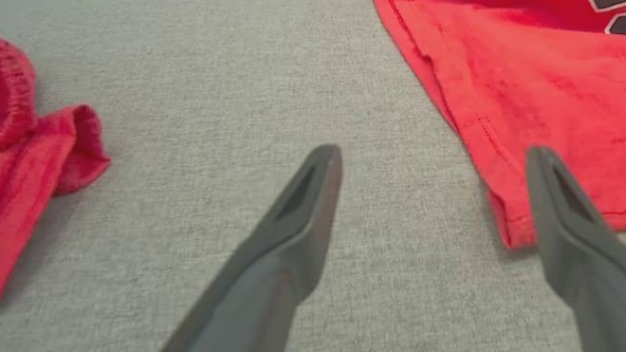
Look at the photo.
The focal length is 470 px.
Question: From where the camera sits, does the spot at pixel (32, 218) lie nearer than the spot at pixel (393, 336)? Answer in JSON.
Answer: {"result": false}

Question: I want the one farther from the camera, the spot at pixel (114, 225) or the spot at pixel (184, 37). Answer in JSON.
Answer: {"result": "spot at pixel (184, 37)"}

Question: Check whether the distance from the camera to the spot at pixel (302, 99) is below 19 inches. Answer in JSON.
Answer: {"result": true}

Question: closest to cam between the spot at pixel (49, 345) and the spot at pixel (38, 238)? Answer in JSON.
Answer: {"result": "spot at pixel (49, 345)"}

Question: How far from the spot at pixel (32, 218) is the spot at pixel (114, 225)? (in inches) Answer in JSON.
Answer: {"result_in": 1.1}

